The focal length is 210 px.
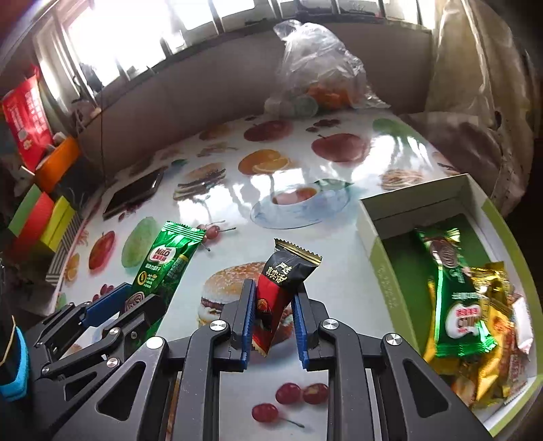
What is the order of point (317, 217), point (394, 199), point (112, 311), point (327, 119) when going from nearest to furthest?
point (112, 311) → point (394, 199) → point (317, 217) → point (327, 119)

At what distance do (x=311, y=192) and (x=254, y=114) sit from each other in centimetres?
31.7

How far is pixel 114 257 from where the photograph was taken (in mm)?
261

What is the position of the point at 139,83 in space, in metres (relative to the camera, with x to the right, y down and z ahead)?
(-0.336, -0.377, 0.355)

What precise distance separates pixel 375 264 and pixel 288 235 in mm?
88

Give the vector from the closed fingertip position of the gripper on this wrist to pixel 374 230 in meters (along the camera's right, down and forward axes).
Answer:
(0.075, -0.037, 0.011)

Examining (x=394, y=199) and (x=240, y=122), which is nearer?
(x=394, y=199)

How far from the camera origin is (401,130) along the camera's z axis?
0.271m

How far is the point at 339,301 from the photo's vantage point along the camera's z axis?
155 millimetres

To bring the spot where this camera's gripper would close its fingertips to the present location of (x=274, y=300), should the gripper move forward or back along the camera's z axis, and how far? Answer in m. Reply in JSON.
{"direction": "back", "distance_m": 0.025}

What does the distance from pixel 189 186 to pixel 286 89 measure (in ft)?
0.835

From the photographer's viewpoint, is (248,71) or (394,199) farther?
(248,71)

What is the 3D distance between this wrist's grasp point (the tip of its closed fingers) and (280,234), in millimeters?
87

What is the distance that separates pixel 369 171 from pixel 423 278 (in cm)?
14.8

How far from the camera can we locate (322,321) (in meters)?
0.080

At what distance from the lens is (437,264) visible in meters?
0.116

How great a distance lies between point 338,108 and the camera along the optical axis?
0.345 m

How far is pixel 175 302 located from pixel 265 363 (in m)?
0.112

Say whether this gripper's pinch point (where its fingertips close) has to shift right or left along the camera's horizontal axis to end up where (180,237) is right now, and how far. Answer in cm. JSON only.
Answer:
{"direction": "left", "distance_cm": 7.5}

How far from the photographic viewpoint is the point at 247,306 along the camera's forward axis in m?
0.094

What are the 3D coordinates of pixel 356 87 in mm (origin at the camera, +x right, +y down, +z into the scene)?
(146, -245, 272)

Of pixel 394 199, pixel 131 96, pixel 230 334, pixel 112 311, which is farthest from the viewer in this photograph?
pixel 131 96

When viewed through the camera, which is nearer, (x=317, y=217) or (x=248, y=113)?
(x=317, y=217)

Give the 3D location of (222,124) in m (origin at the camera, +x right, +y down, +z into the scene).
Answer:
(-0.117, -0.254, 0.444)

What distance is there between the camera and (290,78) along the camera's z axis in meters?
0.306

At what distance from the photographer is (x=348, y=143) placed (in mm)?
277

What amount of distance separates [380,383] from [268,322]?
0.215 feet
